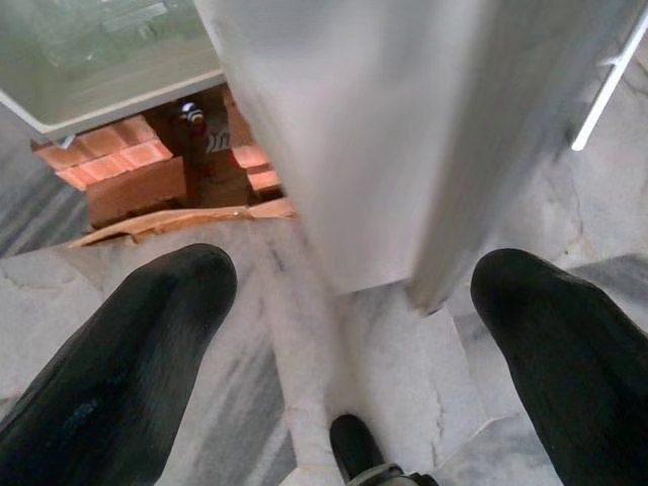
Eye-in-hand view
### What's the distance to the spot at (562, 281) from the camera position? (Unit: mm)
75 millimeters from the camera.

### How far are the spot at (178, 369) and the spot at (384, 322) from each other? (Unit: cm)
About 66.6 centimeters.

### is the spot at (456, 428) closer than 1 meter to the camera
yep

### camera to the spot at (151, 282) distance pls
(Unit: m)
0.072 meters, roughly.

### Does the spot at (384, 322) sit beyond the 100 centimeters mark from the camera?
nope

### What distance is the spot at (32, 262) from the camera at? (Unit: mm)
It's roughly 836 millimeters from the lens.

